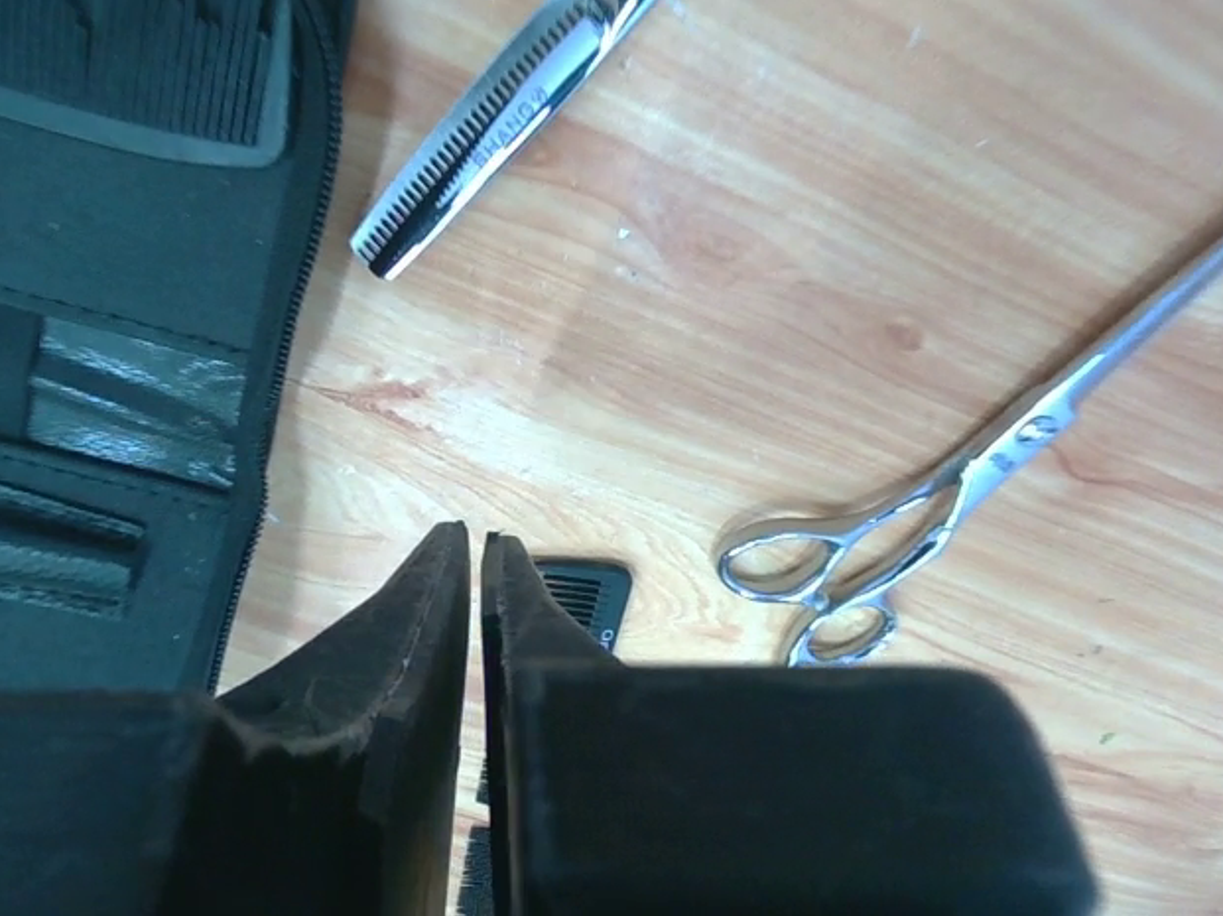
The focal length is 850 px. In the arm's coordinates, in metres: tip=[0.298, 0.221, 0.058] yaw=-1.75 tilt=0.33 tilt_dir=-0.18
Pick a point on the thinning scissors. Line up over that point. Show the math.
Thinning scissors: at (509, 127)
Spot straight below the gripper: (482, 419)
Gap right in the image ≈ 0.007 m
Gap up in the image ≈ 0.063 m
Image right, in the arm's axes = (cos(yaw), sin(yaw)) = (cos(-1.75), sin(-1.75)) = (-0.178, -0.984)
Image up, in the arm's axes = (-sin(yaw), cos(yaw)) = (0.984, -0.178)
Move = gap right * image right + gap up * image up = 0.007 * (-0.178, -0.984) + 0.063 * (0.984, -0.178) = (0.061, -0.018) m
New position = tip + move = (0.298, 0.221) + (0.061, -0.018) = (0.359, 0.203) m
Distance to move = sqrt(0.061^2 + (-0.018)^2) = 0.064 m
Lined up before the move (within 0.02 m)? 0.064 >= 0.02, so no
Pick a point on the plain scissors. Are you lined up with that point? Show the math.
Plain scissors: at (944, 505)
Spot straight below the gripper: (482, 419)
Gap right in the image ≈ 0.108 m
Gap up in the image ≈ -0.024 m
Image right, in the arm's axes = (cos(yaw), sin(yaw)) = (cos(-1.75), sin(-1.75)) = (-0.178, -0.984)
Image up, in the arm's axes = (-sin(yaw), cos(yaw)) = (0.984, -0.178)
Move = gap right * image right + gap up * image up = 0.108 * (-0.178, -0.984) + (-0.024) * (0.984, -0.178) = (-0.043, -0.102) m
New position = tip + move = (0.298, 0.221) + (-0.043, -0.102) = (0.255, 0.119) m
Distance to move = sqrt((-0.043)^2 + (-0.102)^2) = 0.111 m
Lined up (within 0.02 m)? 0.111 >= 0.02, so no
